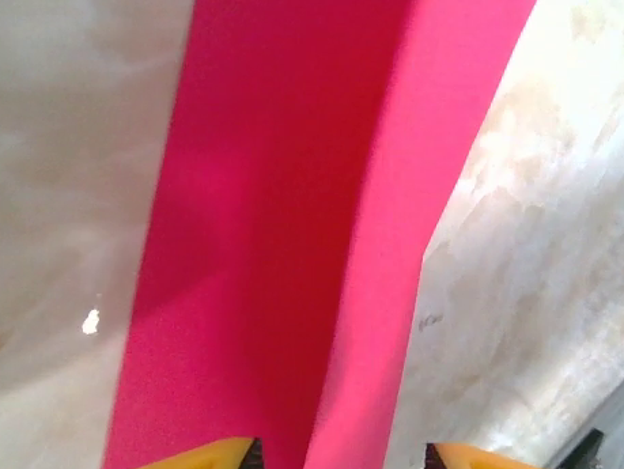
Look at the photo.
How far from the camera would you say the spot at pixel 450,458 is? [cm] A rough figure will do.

The spot at pixel 450,458 sits about 8 cm away.

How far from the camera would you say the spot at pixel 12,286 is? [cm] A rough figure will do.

The spot at pixel 12,286 sits about 9 cm away.

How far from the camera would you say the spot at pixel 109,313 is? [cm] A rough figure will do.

The spot at pixel 109,313 sits about 11 cm away.

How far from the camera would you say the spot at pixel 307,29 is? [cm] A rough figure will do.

The spot at pixel 307,29 sits about 11 cm away.

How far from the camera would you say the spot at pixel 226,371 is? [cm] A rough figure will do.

The spot at pixel 226,371 sits about 13 cm away.

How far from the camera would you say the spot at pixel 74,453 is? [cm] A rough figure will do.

The spot at pixel 74,453 sits about 11 cm away.

